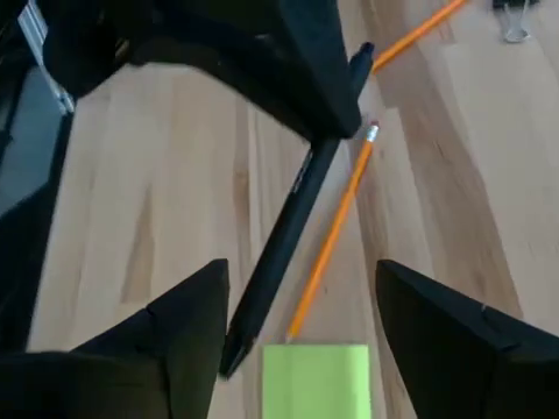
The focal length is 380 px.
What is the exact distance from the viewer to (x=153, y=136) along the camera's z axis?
0.39 metres

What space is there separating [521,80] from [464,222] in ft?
0.40

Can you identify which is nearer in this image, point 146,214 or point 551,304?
point 551,304

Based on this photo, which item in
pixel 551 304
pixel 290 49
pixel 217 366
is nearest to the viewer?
pixel 217 366

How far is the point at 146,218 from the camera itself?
13.98 inches

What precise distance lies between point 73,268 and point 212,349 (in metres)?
0.33

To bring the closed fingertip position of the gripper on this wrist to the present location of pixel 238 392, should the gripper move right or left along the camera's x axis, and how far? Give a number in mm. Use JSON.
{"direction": "left", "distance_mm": 38}

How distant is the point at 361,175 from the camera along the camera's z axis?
298mm

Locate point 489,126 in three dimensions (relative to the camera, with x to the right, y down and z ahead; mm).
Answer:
(154, -61, 279)

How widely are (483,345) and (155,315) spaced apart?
5.7 centimetres

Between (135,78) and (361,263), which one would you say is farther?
(135,78)

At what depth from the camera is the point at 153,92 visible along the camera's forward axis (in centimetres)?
42.1

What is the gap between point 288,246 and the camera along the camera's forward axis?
135mm

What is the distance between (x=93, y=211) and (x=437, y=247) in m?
0.32

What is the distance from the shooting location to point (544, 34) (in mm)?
292

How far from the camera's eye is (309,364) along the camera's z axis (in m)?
0.26

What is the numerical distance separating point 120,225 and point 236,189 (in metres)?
0.12

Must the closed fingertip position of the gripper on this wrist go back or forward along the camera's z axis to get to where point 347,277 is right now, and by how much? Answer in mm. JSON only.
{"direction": "forward", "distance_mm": 163}

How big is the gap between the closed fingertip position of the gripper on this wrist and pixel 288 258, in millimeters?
27

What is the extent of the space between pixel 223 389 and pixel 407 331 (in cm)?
22.1

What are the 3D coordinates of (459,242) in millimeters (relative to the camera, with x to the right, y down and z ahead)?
(121, 22, 256)

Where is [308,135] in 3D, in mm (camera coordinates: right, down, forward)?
(11, -28, 144)

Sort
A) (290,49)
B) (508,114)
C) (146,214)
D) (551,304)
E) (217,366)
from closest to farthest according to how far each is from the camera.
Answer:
1. (217,366)
2. (290,49)
3. (551,304)
4. (508,114)
5. (146,214)

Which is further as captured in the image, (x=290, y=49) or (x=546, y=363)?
(x=290, y=49)

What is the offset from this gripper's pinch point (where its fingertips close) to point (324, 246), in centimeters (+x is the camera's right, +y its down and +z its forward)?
(2.5, 0.9, 17.4)

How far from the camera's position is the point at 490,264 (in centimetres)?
24.5

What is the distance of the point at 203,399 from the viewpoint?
8.1 cm
